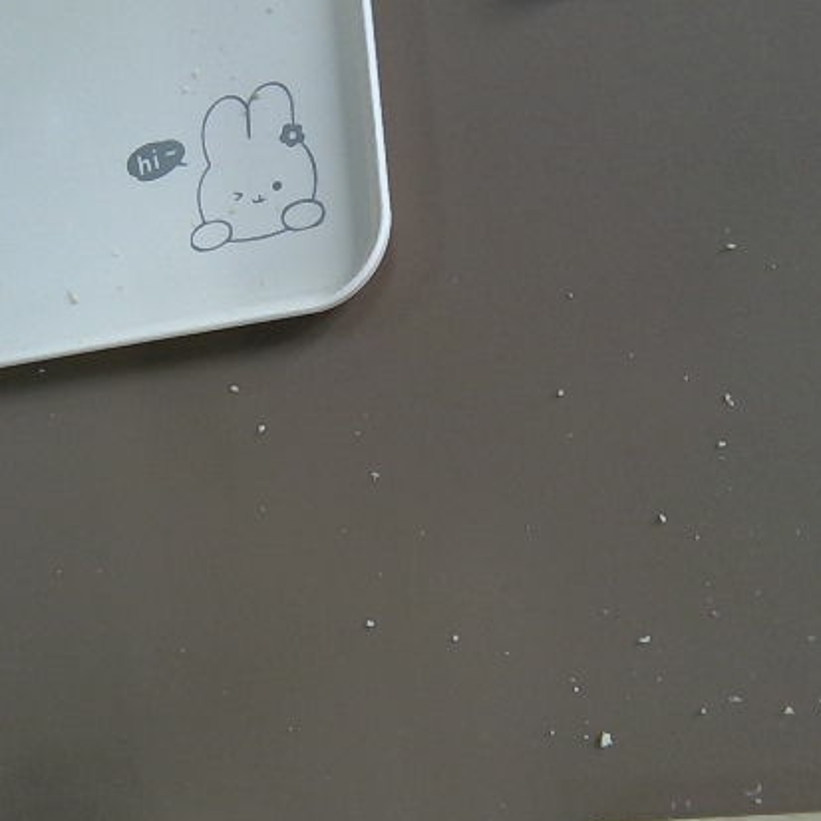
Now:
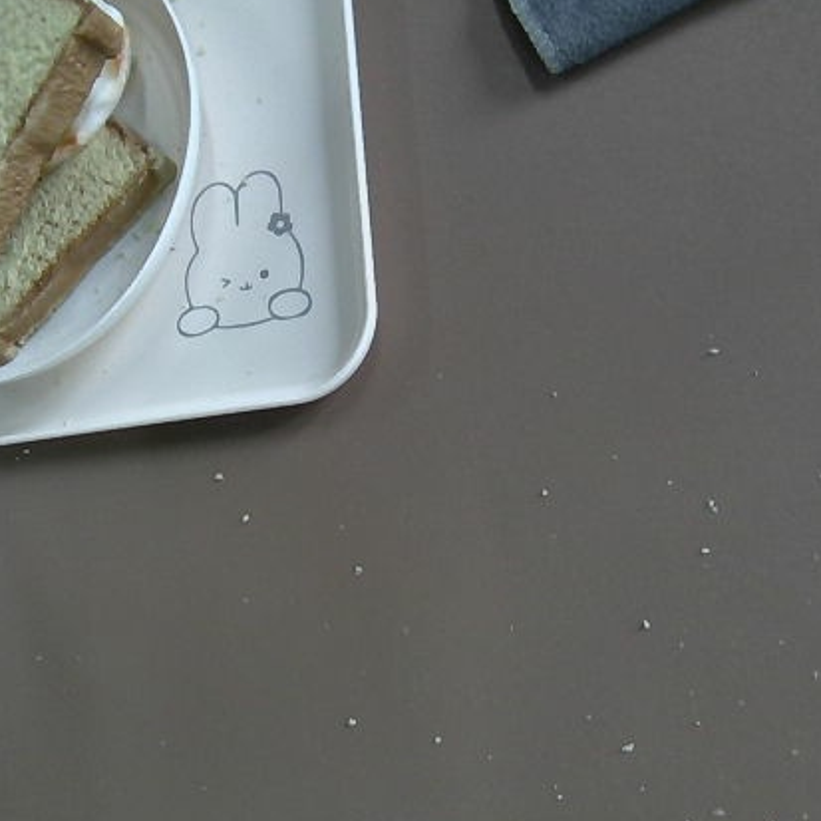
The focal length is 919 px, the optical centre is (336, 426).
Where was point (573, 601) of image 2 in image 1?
[589, 498]
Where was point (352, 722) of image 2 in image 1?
[370, 624]
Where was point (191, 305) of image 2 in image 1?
[204, 219]
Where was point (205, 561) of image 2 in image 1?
[222, 473]
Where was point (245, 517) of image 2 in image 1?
[261, 428]
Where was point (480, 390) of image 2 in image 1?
[495, 293]
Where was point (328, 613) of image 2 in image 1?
[346, 519]
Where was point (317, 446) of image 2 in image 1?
[332, 355]
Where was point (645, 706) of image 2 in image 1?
[661, 599]
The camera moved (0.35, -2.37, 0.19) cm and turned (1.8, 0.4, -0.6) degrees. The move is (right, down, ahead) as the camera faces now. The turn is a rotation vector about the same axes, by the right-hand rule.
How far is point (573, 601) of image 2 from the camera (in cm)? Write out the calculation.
In image 1: (589, 498)
Lens distortion: small
Without the rotation = (589, 498) rotated by (-1.8, -0.4, 0.6) degrees = (582, 530)
Shift in y = 530 - 601 = -71 px
Pixels from centre = 530 - 426 = 104 px
Depth = (focal length * move down - pixels from centre * move ahead) / shift = (919 * (-2.37) - 104 * 0.19) / (-71) = (-2178.03 - 19.76) / (-71) = -2197.79 / (-71) = 31.0 cm
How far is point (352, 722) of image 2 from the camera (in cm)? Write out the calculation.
In image 1: (370, 624)
Lens distortion: small
Without the rotation = (370, 624) rotated by (-1.8, -0.4, 0.6) degrees = (362, 655)
Shift in y = 655 - 722 = -67 px
Pixels from centre = 655 - 426 = 229 px
Depth = (focal length * move down - pixels from centre * move ahead) / shift = (919 * (-2.37) - 229 * 0.19) / (-67) = (-2178.03 - 43.51) / (-67) = -2221.54 / (-67) = 33.2 cm
